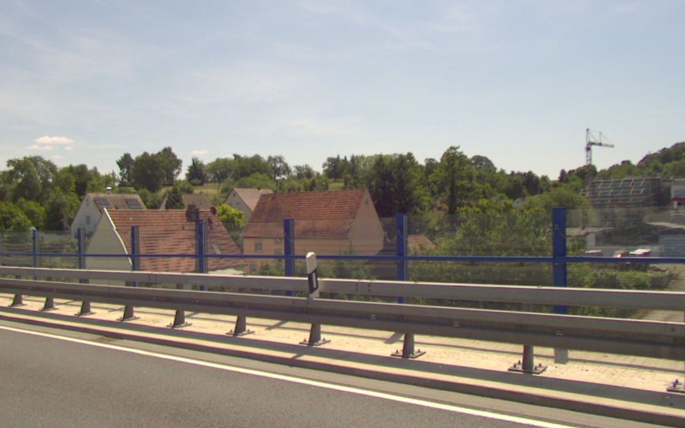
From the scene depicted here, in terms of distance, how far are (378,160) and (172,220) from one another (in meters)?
33.2

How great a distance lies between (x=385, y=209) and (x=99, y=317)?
69.2 m

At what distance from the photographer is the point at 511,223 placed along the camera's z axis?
3862 centimetres

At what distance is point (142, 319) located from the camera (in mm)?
9847

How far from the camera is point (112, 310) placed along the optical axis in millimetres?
11153

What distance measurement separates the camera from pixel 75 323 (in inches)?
385

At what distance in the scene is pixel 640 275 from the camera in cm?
6236

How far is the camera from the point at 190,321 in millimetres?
9417

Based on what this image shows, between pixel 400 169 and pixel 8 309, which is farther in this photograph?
pixel 400 169

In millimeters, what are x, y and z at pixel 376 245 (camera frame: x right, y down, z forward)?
(3925, 3654, 71521)

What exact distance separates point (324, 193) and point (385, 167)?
1074 cm

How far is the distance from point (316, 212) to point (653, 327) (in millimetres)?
65417

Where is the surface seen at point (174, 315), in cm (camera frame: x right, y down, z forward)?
(-264, 155, 915)

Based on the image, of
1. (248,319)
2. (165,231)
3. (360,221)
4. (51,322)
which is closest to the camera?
(248,319)

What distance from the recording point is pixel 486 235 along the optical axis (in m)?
37.7

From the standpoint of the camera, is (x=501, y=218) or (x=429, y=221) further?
(x=429, y=221)

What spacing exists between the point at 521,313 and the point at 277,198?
7014cm

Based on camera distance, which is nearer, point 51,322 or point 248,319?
point 248,319

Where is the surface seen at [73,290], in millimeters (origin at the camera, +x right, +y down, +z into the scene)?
(-4906, 1362, 10358)

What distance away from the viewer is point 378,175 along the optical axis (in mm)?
79822

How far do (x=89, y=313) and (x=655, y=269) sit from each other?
250ft

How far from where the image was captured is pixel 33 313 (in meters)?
11.1

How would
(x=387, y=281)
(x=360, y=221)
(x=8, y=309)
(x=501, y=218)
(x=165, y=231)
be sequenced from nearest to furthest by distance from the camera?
(x=387, y=281), (x=8, y=309), (x=501, y=218), (x=165, y=231), (x=360, y=221)
